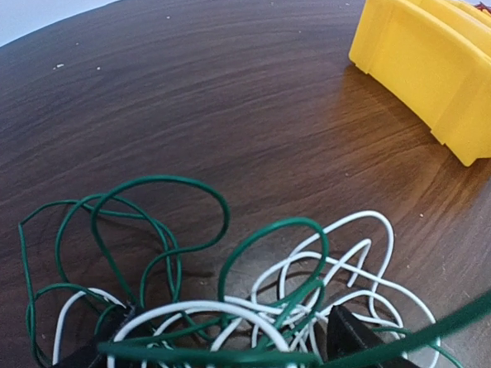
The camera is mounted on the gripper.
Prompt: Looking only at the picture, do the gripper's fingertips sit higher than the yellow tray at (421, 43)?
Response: no

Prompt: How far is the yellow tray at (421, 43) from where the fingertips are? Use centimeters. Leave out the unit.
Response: 21.0

